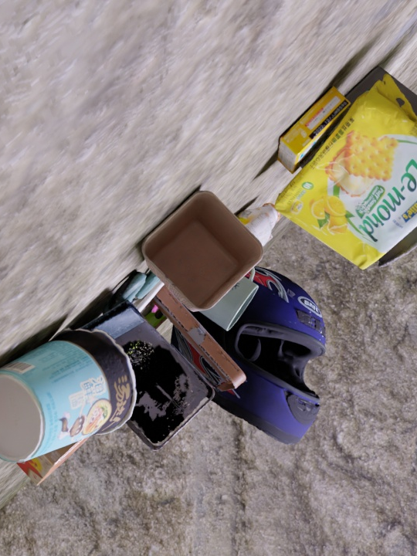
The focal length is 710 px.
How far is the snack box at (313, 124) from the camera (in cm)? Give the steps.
Edges: (339, 91), (280, 163)
Real span: about 11.5 cm
Apparent span = sqrt((339 - 280)^2 + (163 - 91)^2) = 93 px
Distance from the camera = focal length * real span / apparent span = 710 * 11.5 / 93 = 87.8 cm
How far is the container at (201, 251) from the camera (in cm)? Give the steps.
Edges: (164, 285), (237, 217)
Real span: about 10.0 cm
Apparent span = sqrt((237 - 164)^2 + (285 - 217)^2) = 100 px
Distance from the camera = focal length * real span / apparent span = 710 * 10.0 / 100 = 71.0 cm
